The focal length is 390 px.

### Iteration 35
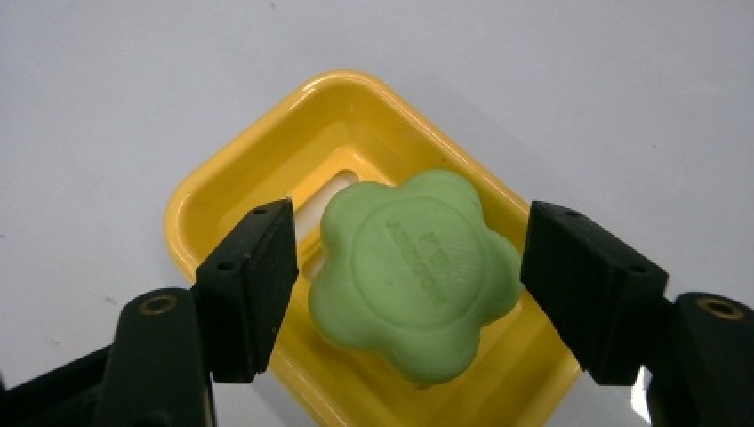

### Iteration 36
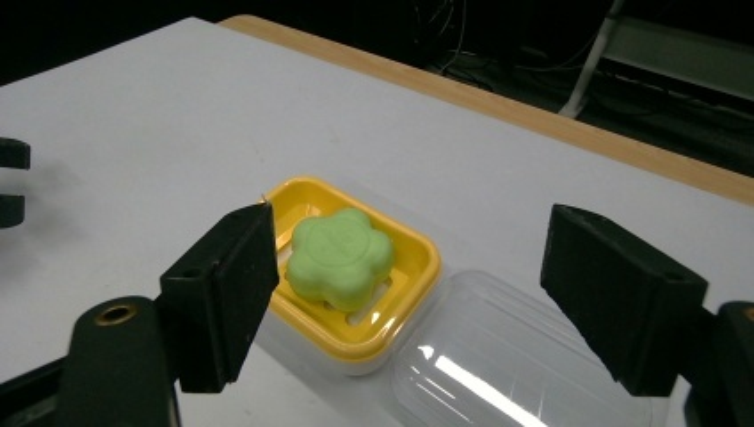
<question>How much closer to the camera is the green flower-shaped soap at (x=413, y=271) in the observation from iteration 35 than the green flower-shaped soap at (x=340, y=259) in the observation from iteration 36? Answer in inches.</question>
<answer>4 inches</answer>
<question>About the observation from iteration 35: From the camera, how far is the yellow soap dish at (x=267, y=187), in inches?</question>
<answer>Approximately 6 inches</answer>
